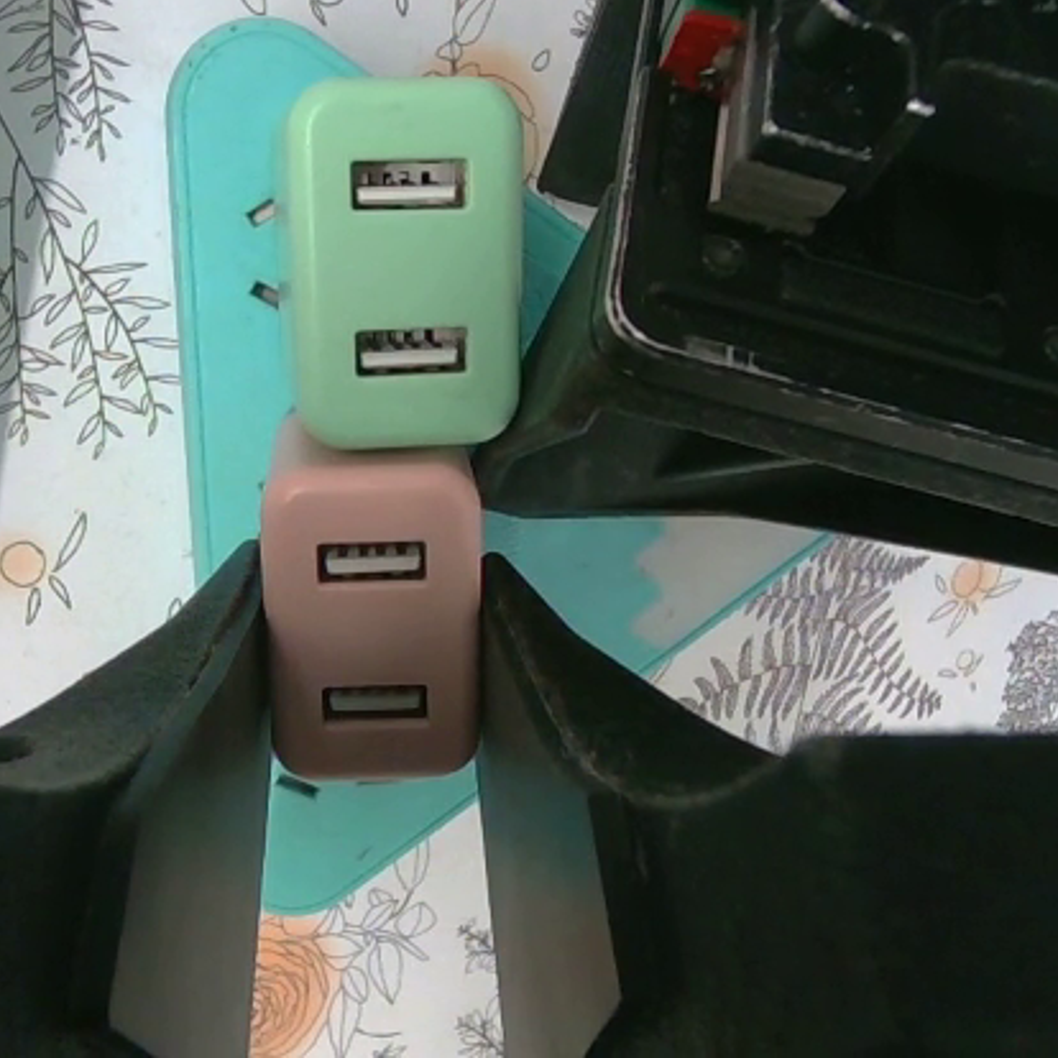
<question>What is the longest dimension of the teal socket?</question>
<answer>approx. 40 mm</answer>
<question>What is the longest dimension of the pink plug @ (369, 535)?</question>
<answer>approx. 41 mm</answer>
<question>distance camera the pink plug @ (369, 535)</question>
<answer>approx. 119 mm</answer>
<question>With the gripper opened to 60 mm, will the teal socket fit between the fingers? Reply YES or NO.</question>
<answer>YES</answer>
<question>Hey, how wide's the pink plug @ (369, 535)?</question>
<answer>approx. 26 mm</answer>
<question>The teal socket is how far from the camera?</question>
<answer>approx. 108 mm</answer>
